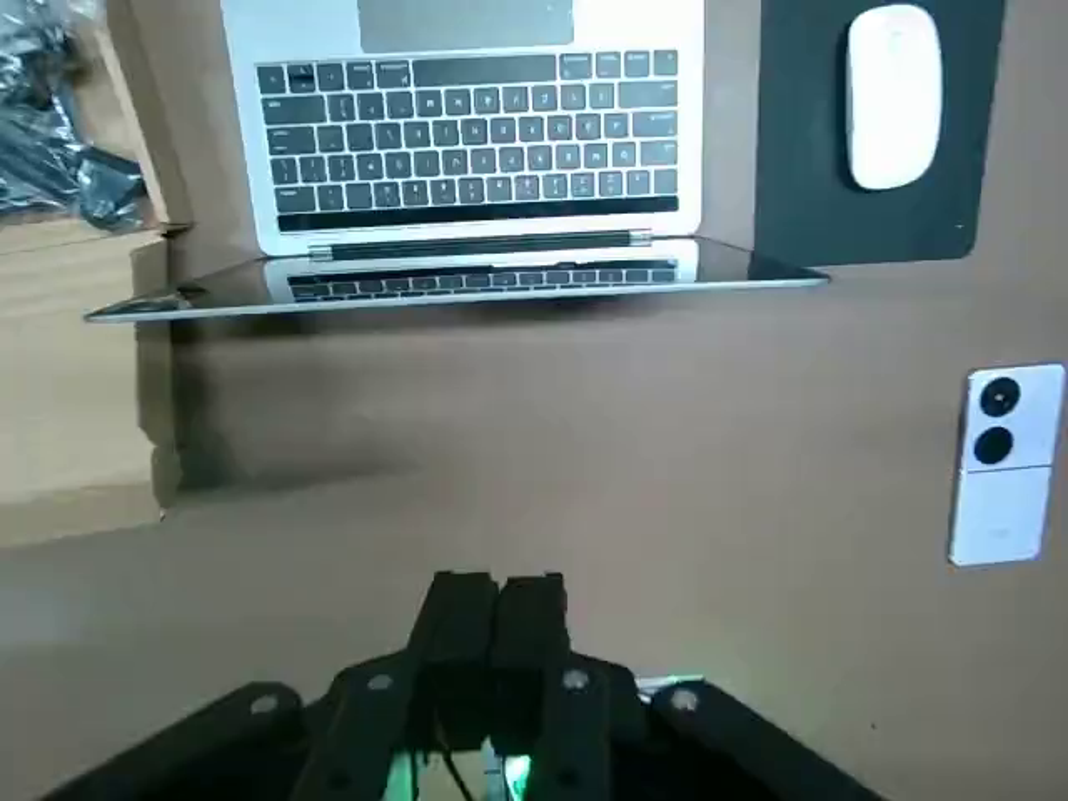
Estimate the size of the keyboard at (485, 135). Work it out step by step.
True size ≈ 27.2 cm
Edges: (270, 148), (678, 125)
Size in pixels = √((678 - 270)² + (148 - 125)²) = 409 px
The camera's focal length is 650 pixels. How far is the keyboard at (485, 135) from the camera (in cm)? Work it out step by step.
Distance = focal length · true size / size in pixels = 650 · 27.2 / 409 = 43.2 cm
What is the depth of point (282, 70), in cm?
41.2
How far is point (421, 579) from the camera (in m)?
0.520
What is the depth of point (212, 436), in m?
0.480
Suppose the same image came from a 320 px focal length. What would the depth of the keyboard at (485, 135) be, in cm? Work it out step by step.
Distance = focal length · true size / size in pixels = 320 · 27.2 / 409 = 21.3 cm
